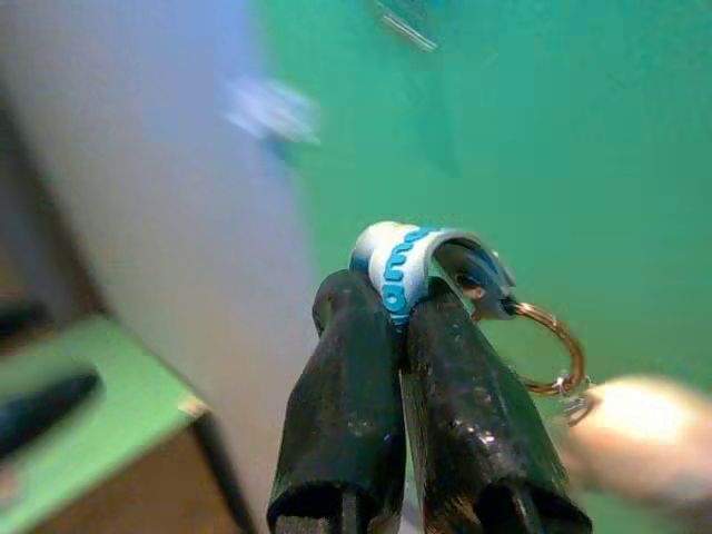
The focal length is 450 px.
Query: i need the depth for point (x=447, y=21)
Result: Point (x=447, y=21) has a depth from the camera of 187 mm.
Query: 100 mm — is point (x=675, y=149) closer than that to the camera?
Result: no
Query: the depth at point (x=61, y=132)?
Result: The image puts point (x=61, y=132) at a depth of 824 mm.
